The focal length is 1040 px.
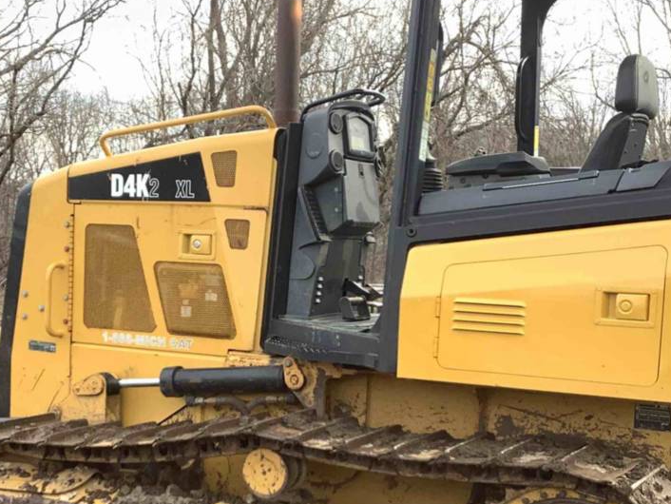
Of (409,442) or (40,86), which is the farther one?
(40,86)

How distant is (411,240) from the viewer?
3.86 m

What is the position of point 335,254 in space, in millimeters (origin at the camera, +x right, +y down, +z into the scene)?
(1, 13, 4516)

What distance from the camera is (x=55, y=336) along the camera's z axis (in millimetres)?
5066

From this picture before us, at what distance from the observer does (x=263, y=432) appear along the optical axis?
13.2 feet

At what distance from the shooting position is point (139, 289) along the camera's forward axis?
4857 mm

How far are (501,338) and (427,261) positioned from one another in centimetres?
41

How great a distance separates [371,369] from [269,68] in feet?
57.0

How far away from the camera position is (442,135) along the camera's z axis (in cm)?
1053

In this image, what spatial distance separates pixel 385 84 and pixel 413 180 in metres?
10.4

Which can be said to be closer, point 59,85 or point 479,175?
point 479,175

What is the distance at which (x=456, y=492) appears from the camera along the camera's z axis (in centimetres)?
415

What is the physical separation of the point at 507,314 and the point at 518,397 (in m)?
0.46

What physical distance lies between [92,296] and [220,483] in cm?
112

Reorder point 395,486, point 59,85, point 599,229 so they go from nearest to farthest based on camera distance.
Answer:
point 599,229 → point 395,486 → point 59,85

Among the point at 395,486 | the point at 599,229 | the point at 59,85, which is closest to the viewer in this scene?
the point at 599,229

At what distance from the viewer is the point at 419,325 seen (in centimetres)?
375

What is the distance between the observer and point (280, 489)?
418cm

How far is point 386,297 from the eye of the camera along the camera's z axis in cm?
389

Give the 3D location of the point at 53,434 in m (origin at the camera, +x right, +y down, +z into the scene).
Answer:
(-1.28, 0.82, 4.60)

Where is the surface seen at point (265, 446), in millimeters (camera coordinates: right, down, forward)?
(-282, 786, 4143)

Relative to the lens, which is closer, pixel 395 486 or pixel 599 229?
pixel 599 229

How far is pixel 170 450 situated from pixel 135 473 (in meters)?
0.36
